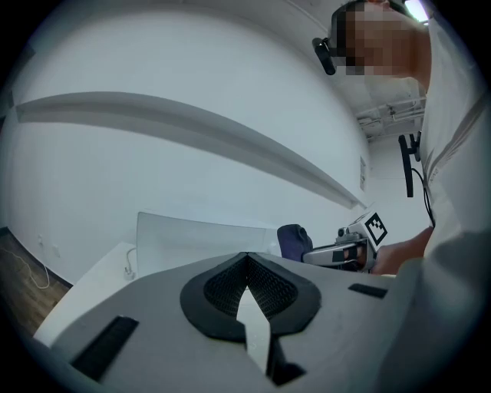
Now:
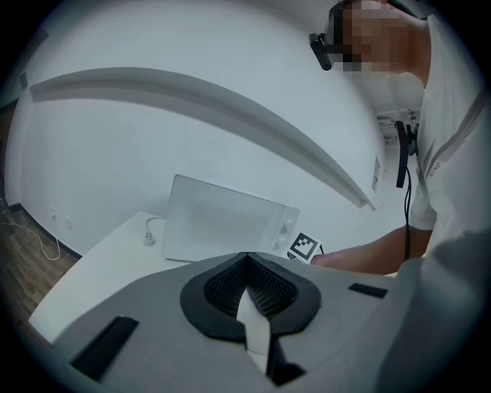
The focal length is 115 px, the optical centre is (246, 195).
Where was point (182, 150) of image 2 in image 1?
[160, 175]
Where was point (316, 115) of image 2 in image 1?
[295, 125]
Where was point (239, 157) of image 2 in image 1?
[219, 177]
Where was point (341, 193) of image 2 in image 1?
[329, 198]
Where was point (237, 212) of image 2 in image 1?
[210, 244]
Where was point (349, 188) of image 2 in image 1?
[337, 192]
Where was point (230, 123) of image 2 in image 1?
[207, 143]
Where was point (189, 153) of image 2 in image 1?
[166, 177]
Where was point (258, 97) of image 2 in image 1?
[232, 113]
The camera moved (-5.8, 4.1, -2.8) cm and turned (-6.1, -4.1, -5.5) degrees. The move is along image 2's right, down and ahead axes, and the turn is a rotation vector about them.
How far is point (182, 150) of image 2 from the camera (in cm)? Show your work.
Match in image 1: (160, 175)
Lens distortion: too large to triangulate
Depth by eye ≈ 59.5 cm
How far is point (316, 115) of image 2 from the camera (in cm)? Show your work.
Match in image 1: (295, 125)
Lens distortion: too large to triangulate
Depth by eye ≈ 67.5 cm
